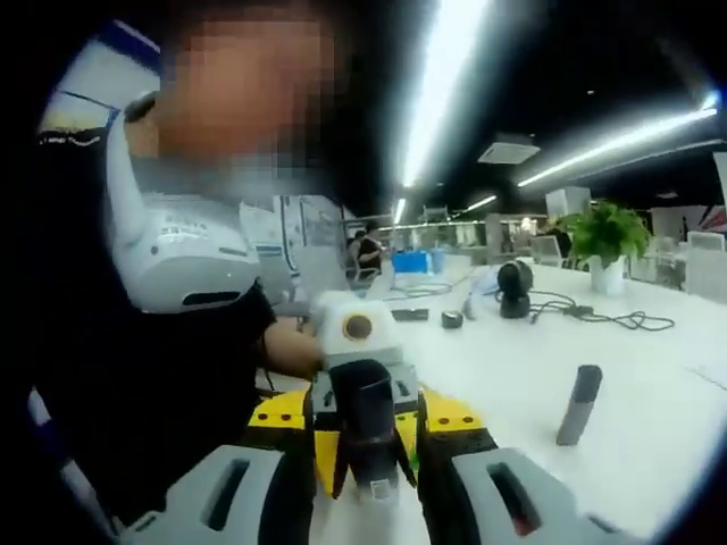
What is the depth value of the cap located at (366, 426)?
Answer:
3.9 in
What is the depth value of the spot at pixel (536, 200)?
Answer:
160.7 in
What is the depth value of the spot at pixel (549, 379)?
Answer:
9.5 in
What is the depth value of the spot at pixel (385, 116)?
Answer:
97.4 in
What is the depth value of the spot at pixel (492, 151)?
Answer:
121.9 in
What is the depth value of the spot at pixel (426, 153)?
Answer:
142.4 in
